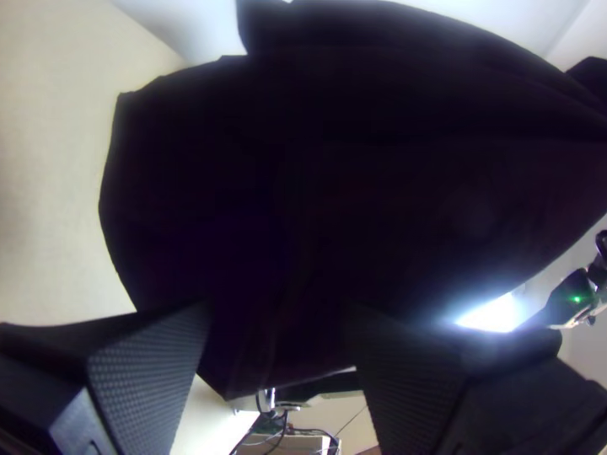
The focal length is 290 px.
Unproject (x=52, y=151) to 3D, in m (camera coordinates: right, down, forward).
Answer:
(-0.252, -0.081, 0.206)

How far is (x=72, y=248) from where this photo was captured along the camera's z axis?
222 millimetres

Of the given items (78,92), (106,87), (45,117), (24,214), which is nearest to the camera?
(24,214)

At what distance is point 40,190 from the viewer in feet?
0.625

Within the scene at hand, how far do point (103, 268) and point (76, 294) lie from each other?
48 mm

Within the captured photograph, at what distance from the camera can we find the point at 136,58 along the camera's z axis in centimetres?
35.2

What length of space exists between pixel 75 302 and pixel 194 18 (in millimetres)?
630

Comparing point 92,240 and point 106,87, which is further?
point 106,87

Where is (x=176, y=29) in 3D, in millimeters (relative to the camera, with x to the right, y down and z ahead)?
(-286, -474, 525)

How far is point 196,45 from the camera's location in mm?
608

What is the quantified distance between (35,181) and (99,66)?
0.638 ft

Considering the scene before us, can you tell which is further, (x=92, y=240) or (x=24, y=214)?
(x=92, y=240)

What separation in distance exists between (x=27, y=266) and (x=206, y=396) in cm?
32.6

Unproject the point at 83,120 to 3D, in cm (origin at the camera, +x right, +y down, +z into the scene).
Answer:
(-25.1, -12.8, 25.1)

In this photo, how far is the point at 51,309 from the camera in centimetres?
18.1

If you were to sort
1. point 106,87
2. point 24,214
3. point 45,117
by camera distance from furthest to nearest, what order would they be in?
point 106,87, point 45,117, point 24,214

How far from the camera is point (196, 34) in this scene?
1.862 feet

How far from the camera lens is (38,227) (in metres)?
0.184

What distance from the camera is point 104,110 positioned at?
0.286m

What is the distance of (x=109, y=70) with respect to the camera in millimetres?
292

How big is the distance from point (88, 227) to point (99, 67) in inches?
8.68

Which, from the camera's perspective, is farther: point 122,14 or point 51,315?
point 122,14

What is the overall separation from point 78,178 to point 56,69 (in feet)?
0.459
